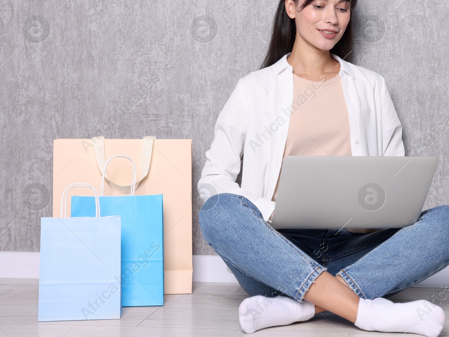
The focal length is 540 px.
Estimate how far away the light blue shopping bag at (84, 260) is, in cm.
156.0
